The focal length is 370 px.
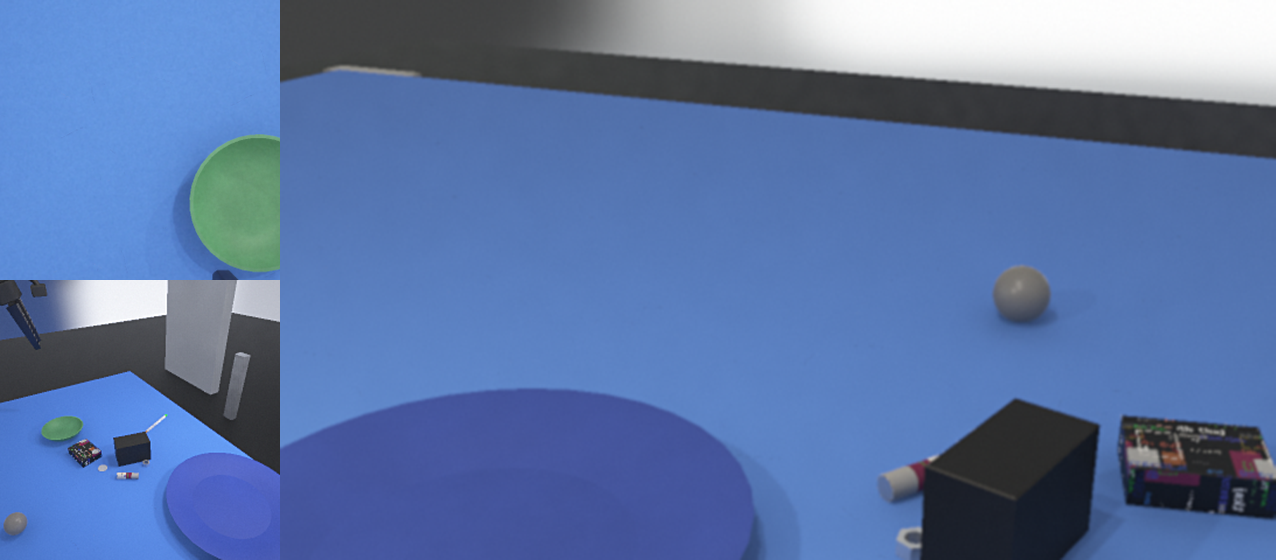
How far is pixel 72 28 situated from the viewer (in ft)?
1.17

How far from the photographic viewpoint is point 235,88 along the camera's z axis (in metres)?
0.37

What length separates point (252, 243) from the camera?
0.35m

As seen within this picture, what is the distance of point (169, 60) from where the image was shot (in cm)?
36.4

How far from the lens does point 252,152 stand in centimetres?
35.1

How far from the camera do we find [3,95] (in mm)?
344

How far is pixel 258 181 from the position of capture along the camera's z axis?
14.01 inches

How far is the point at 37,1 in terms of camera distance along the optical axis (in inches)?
14.06

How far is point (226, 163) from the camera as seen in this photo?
35.0cm
